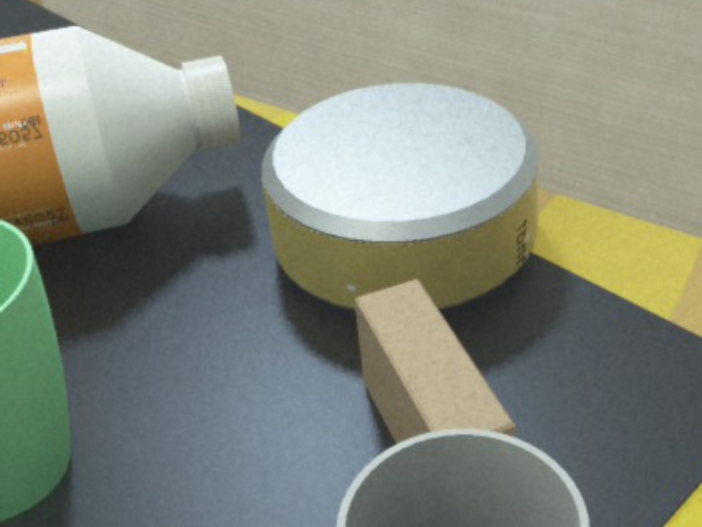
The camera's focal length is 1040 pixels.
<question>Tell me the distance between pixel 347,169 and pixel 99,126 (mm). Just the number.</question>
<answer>75</answer>
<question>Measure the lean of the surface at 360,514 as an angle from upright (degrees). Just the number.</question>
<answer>1</answer>
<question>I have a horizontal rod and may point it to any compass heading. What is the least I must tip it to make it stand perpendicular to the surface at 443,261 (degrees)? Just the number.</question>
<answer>0</answer>
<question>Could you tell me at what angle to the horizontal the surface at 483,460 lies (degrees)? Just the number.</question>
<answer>89</answer>
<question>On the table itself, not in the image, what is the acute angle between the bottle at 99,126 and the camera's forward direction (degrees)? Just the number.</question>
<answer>78</answer>
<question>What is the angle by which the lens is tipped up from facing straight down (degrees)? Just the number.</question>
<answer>51</answer>
